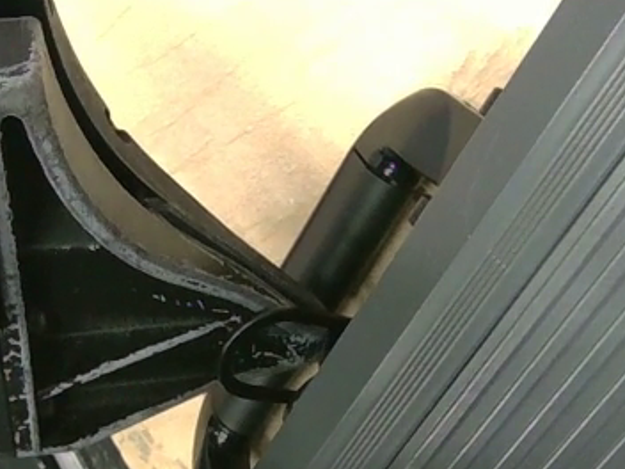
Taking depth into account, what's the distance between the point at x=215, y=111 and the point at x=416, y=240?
roughly 15.2 centimeters

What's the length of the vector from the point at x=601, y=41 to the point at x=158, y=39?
roughly 19.2 centimeters

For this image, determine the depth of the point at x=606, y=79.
roughly 11.4 centimeters

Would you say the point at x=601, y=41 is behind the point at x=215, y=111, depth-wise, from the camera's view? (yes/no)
no

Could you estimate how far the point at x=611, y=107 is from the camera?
roughly 11.4 centimeters

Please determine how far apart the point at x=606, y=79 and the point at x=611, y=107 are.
roughly 0.4 centimeters

